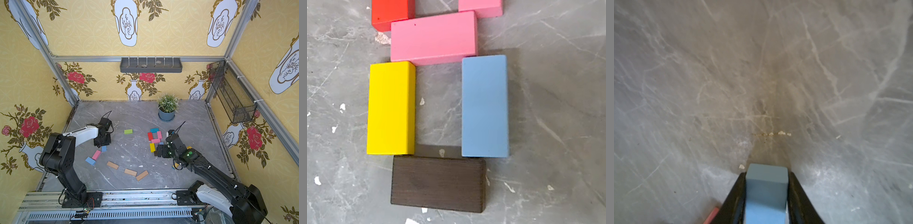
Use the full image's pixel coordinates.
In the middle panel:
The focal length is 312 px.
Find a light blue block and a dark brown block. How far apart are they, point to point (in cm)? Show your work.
Light blue block: pixel (485, 105), depth: about 19.4 cm
Dark brown block: pixel (439, 184), depth: about 19.4 cm
Offset across the image: about 5.4 cm
Depth offset = 19.4 - 19.4 = 0.0 cm
Total distance = sqrt(offset across the image^2 + depth offset^2) = sqrt(5.4^2 + 0.0^2) = 5.4 cm
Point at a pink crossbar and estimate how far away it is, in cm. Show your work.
Location: (433, 36)
Edge pixels: (391, 43), (476, 35)
Size in the image = sqrt((476 - 391)^2 + (43 - 35)^2) = 85 px
Real size: about 5.9 cm
Distance from the camera = focal length * real size / size in the image = 312 * 5.9 / 85 = 21.7 cm
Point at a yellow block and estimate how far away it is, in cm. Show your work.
Location: (391, 107)
Edge pixels: (368, 107), (416, 108)
Size in the image = sqrt((416 - 368)^2 + (108 - 107)^2) = 48 px
Real size: about 3.3 cm
Distance from the camera = focal length * real size / size in the image = 312 * 3.3 / 48 = 21.4 cm
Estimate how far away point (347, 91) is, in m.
0.241
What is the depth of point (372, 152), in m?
0.210
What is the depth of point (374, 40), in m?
0.242
